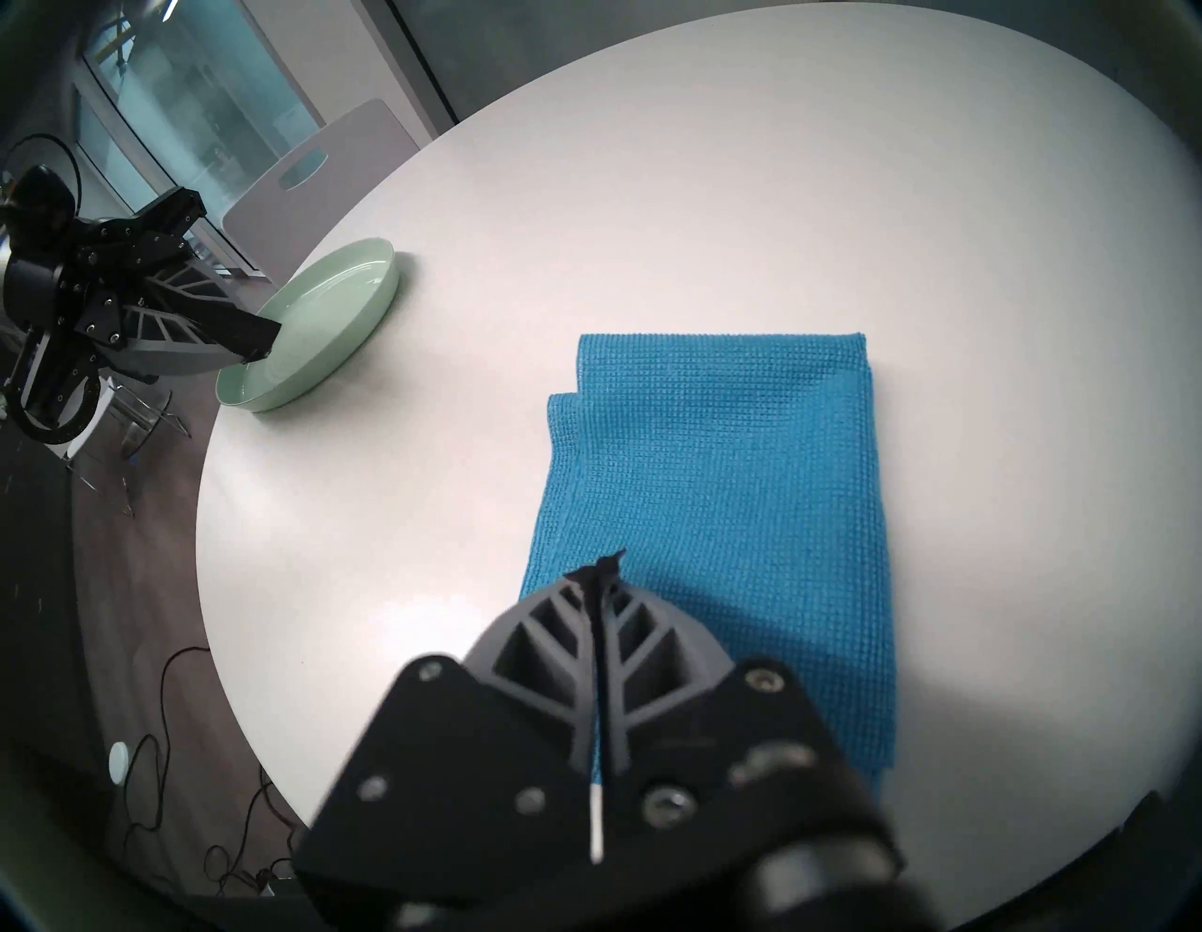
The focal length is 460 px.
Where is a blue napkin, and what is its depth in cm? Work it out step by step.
Position in the image: (716, 457)
Opposite edges: (527, 563), (889, 562)
Size in the image = √((889 - 527)² + (563 - 562)²) = 362 px
Actual size ≈ 11.8 cm
Distance = focal length · actual size / size in the image = 460 · 11.8 / 362 = 15.0 cm
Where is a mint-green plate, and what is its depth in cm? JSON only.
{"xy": [324, 324], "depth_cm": 35.7}
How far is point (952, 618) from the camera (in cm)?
11.6
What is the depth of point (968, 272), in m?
0.175
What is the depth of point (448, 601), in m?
0.178
